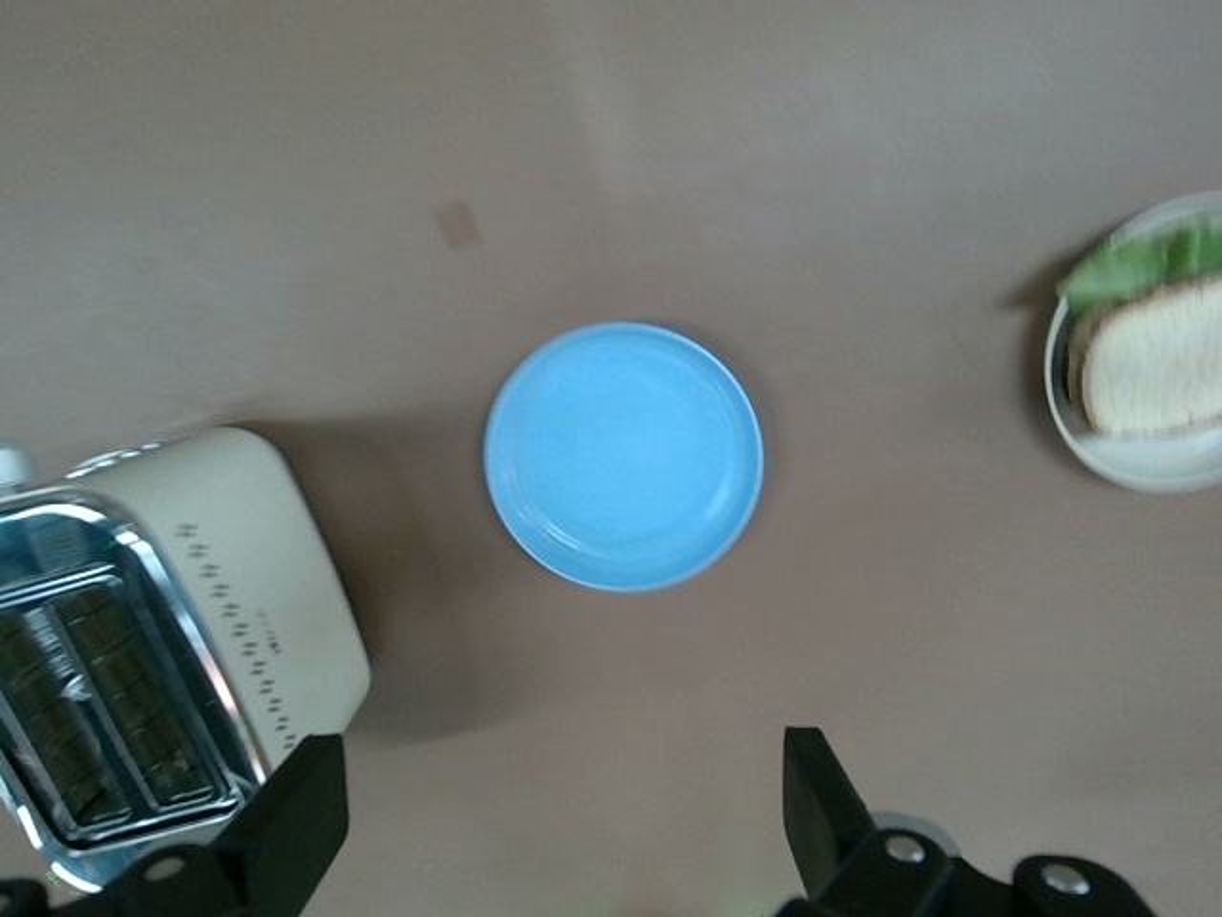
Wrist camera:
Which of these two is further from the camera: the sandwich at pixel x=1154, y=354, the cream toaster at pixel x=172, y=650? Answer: The sandwich
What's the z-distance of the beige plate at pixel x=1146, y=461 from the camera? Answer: 53.5 centimeters
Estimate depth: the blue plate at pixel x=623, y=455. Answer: 54.7 centimeters
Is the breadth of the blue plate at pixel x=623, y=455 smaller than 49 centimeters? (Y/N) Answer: Y
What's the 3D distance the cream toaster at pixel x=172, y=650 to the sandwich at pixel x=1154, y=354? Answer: 65.1 centimeters
